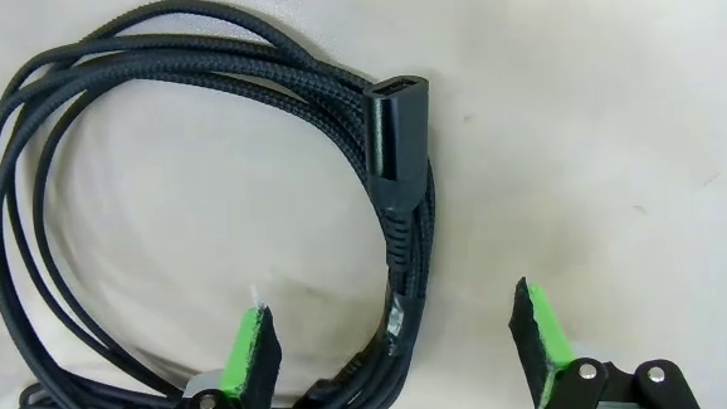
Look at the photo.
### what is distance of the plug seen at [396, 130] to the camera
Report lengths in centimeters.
About 10.3 centimeters.

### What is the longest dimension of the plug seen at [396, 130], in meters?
I'd put the plug seen at [396, 130] at 0.033 meters.

